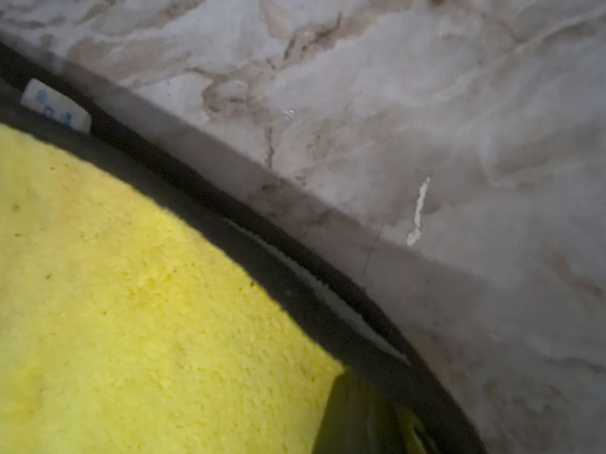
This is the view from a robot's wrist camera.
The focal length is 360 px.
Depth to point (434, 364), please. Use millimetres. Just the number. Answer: 94
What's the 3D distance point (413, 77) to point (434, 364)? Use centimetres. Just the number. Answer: 7
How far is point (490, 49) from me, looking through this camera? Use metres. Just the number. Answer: 0.08
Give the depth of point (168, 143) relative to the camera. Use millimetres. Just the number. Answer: 116
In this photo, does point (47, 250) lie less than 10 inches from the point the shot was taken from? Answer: Yep.
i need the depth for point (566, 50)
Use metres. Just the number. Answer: 0.07
